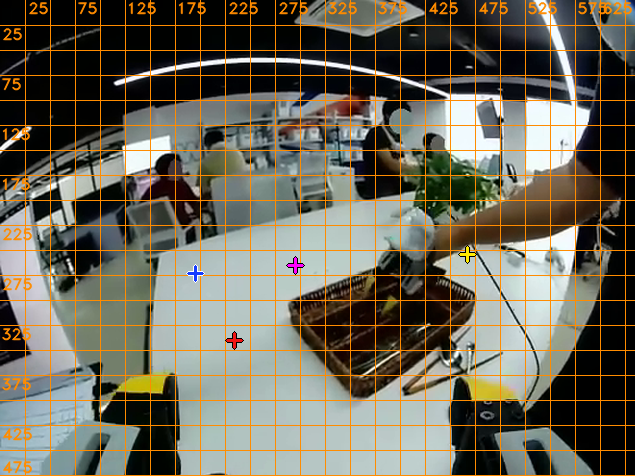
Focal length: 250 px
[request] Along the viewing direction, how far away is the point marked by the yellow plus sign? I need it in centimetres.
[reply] From the viewpoint of this photo, the point marked by the yellow plus sign is 74.9 cm away.
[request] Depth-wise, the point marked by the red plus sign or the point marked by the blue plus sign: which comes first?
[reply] Checking the point marked by the red plus sign against the point marked by the blue plus sign, the one with less depth is the point marked by the red plus sign.
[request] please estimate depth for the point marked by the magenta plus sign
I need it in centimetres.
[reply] Along the camera's viewing axis, the point marked by the magenta plus sign is 77.2 cm out.
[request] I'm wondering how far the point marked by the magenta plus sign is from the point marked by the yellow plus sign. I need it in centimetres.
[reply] The point marked by the magenta plus sign lies at a distance from the point marked by the yellow plus sign of about 58.8 cm.
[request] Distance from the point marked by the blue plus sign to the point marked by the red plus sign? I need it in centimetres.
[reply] The point marked by the red plus sign and the point marked by the blue plus sign are 39.3 cm apart.
